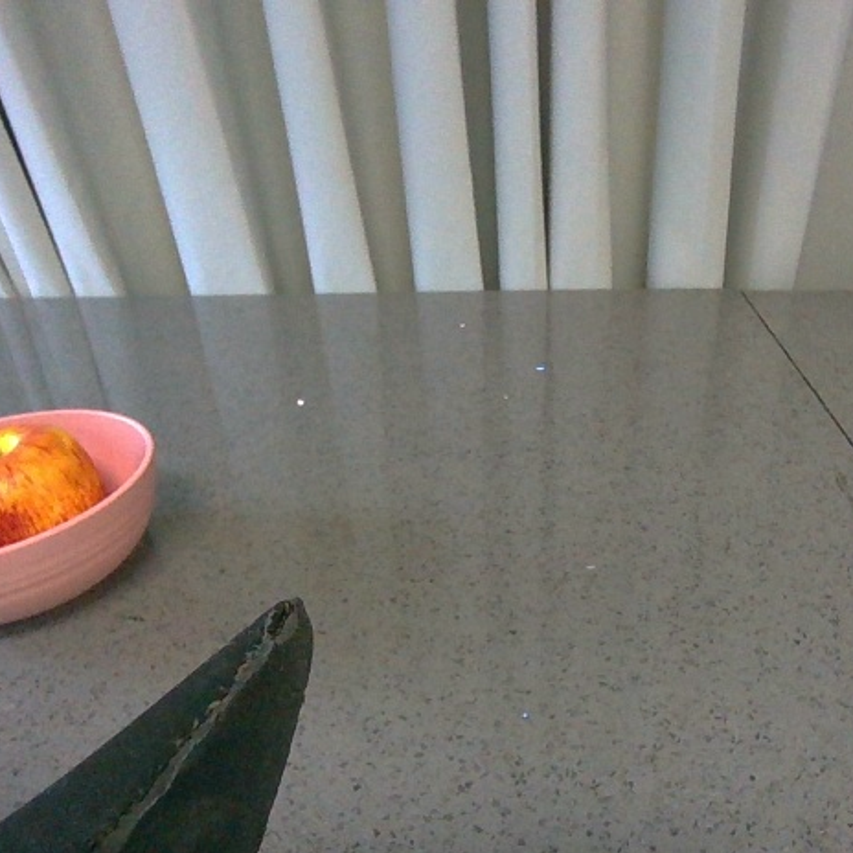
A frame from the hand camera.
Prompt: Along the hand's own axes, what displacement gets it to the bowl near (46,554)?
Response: left by 20.7 centimetres, down by 11.9 centimetres and forward by 16.3 centimetres

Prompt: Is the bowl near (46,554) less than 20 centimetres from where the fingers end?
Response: no

